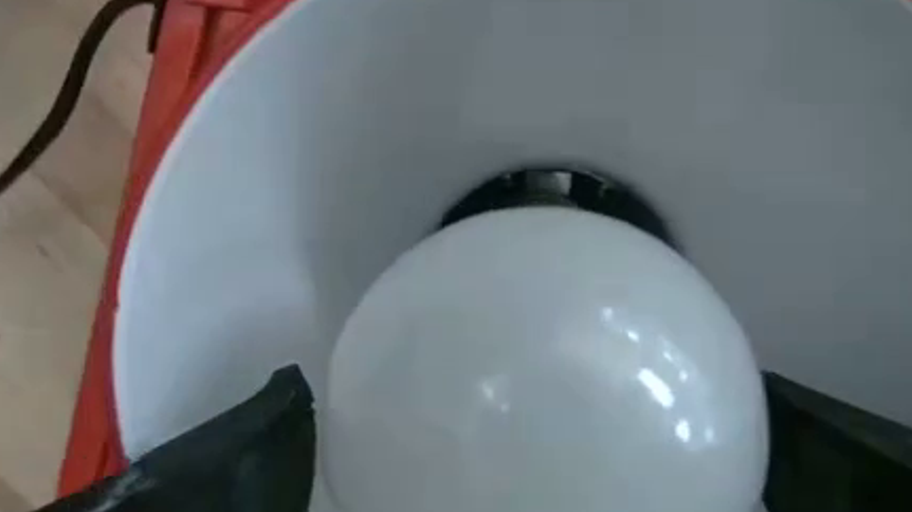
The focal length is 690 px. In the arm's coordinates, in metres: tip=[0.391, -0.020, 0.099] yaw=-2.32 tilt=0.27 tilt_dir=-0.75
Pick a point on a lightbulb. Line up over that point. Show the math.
Lightbulb: pixel (546, 428)
Where the gripper would land: (534, 402)
Gap right in the image ≈ -0.001 m
Gap up in the image ≈ 0.004 m
Image right, in the arm's axes = (cos(yaw), sin(yaw)) = (cos(-2.32), sin(-2.32)) = (-0.681, -0.732)
Image up, in the arm's axes = (-sin(yaw), cos(yaw)) = (0.732, -0.681)
Move = gap right × image right + gap up × image up = -0.001 × (-0.681, -0.732) + 0.004 × (0.732, -0.681) = (0.004, -0.002) m
New position = tip + move = (0.391, -0.020) + (0.004, -0.002) = (0.395, -0.022) m
Distance to move = √(0.004² + (-0.002)²) = 0.004 m
Lined up before moving (within 0.02 m)? 0.004 < 0.02, so yes
